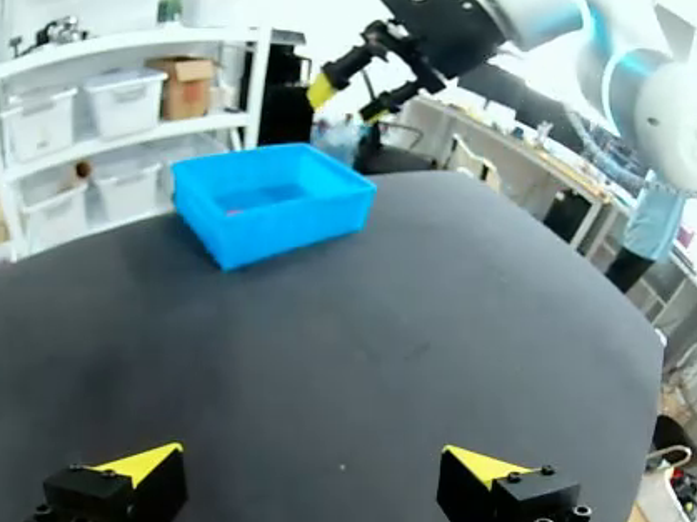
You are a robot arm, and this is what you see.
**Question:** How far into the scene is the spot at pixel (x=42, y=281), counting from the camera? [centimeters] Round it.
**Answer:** 29

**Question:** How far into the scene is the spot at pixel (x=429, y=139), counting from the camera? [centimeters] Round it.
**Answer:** 284

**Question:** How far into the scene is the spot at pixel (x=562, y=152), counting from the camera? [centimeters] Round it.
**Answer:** 244

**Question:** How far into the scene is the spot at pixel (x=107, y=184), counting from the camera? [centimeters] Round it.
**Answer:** 119

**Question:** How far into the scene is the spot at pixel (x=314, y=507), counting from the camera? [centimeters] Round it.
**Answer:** 20

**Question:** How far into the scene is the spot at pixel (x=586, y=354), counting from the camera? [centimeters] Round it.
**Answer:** 43

